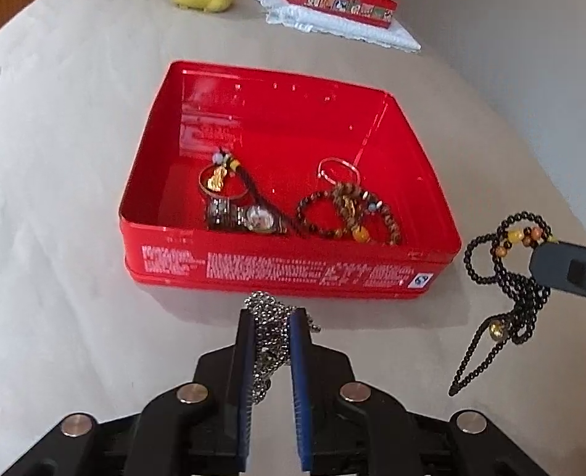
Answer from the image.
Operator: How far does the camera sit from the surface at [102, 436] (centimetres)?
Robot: 6.4
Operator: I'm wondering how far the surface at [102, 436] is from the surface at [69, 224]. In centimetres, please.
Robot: 26.1
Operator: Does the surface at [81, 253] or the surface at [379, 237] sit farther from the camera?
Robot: surface at [379, 237]
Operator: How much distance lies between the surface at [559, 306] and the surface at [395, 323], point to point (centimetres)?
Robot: 23.2
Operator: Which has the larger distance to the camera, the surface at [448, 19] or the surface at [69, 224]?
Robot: surface at [448, 19]
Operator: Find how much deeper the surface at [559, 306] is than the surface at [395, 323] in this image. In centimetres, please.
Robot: 6.0
